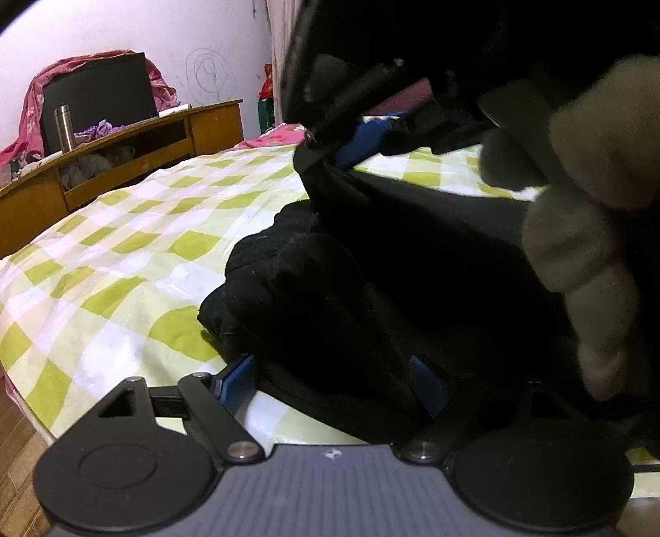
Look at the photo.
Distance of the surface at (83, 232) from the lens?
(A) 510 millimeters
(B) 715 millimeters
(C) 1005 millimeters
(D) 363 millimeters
D
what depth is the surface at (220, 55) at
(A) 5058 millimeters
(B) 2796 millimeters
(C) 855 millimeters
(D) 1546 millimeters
D
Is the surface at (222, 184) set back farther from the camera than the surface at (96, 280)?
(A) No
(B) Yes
B
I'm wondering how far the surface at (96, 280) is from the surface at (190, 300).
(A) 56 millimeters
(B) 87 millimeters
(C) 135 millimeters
C
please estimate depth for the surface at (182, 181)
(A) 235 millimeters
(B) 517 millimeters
B
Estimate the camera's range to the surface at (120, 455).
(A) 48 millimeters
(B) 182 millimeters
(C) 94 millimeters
A
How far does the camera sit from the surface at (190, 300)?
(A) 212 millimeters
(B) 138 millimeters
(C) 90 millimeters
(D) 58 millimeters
A
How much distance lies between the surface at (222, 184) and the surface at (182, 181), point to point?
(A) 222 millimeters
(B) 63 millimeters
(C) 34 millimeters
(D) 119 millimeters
D
